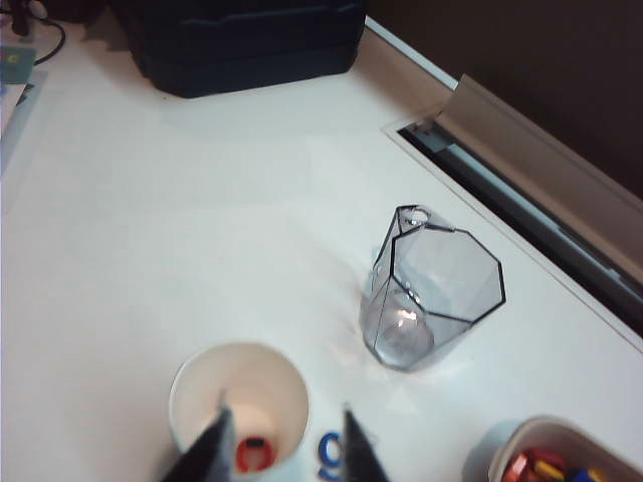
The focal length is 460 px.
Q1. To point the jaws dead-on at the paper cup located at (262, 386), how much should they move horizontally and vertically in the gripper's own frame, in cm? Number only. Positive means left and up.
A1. +3.5, -14.8

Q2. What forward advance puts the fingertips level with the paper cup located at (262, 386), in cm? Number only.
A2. 13.5

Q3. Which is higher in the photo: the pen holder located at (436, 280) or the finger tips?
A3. the pen holder located at (436, 280)

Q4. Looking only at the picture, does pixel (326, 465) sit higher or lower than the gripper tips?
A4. lower

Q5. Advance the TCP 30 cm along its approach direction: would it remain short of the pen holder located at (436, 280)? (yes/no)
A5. no

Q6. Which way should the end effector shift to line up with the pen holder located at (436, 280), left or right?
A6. right

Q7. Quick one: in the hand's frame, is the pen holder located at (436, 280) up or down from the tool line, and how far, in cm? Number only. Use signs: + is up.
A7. -13.2

